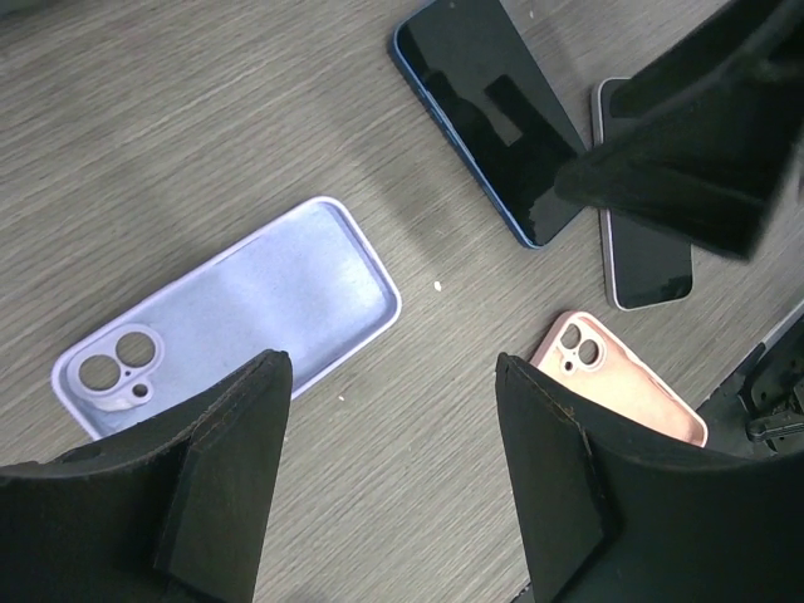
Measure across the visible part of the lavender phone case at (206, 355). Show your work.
Real span ≈ 15.4 cm
Edge pixels: (86, 429), (375, 253)
Apparent span = sqrt((375 - 86)^2 + (429 - 253)^2) = 338 px
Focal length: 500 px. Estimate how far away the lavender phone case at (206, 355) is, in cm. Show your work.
Depth = focal length * real span / apparent span = 500 * 15.4 / 338 = 22.8 cm
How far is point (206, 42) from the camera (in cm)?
22.9
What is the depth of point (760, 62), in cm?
13.9
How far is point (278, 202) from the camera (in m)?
0.24
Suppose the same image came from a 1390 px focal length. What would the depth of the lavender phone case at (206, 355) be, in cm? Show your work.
Depth = focal length * real span / apparent span = 1390 * 15.4 / 338 = 63.3 cm
